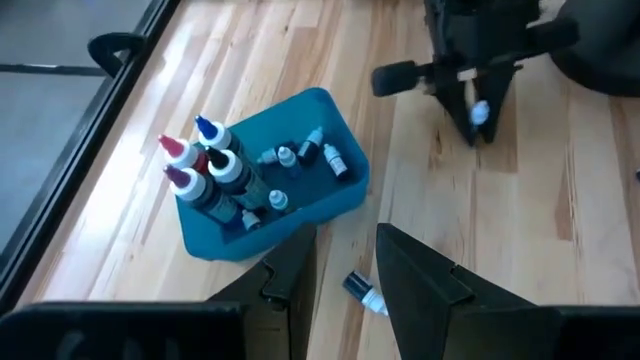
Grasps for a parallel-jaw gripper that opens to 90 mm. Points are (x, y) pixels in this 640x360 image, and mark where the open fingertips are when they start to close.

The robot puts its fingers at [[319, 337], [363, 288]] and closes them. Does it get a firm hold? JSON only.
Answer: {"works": false, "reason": "finger_hits_object"}

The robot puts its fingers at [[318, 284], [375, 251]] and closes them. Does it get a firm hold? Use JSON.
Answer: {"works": false, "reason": "slips"}

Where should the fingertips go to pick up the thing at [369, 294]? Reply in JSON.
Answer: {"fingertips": [[351, 309], [380, 275]]}

